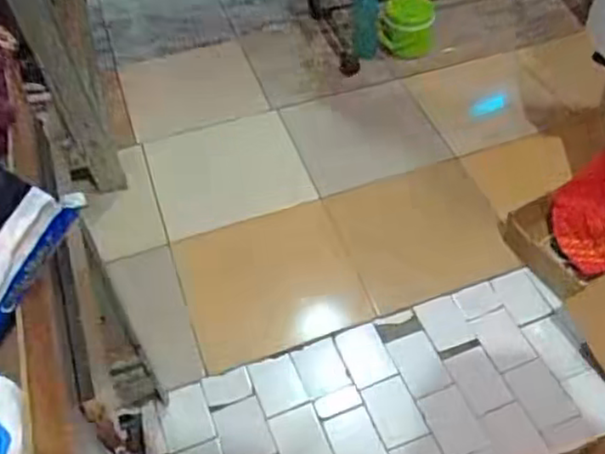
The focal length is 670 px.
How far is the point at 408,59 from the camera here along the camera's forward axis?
2.024 metres

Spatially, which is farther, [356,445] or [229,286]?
[229,286]

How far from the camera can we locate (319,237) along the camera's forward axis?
77.43 inches

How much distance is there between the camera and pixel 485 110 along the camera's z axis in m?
2.189

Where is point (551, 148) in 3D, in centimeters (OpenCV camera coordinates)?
(69.7, -22.1, 182.6)

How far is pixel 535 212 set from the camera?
4.977ft

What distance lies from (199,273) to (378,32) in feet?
2.867

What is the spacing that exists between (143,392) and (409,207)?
90.4 cm

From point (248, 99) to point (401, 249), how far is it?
2.084 ft

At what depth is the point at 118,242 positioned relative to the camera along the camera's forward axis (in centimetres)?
197.0

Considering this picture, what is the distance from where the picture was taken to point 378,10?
77.97 inches

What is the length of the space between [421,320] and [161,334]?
0.926 meters

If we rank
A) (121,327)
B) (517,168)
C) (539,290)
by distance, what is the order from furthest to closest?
(517,168) → (539,290) → (121,327)

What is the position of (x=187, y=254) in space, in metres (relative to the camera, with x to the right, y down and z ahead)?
(-0.303, 0.075, 1.853)

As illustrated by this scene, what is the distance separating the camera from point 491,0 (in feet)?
7.202

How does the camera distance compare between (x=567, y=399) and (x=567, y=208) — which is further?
(x=567, y=208)

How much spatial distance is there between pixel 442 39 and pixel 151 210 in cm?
102.8

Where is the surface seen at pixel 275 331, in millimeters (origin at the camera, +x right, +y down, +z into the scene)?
(-83, 344, 2220)

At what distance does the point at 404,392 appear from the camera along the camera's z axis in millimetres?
1349

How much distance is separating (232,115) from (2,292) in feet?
4.644

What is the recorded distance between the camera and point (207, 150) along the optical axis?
2059 mm

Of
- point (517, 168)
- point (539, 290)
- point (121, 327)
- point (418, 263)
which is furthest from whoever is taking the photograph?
point (418, 263)
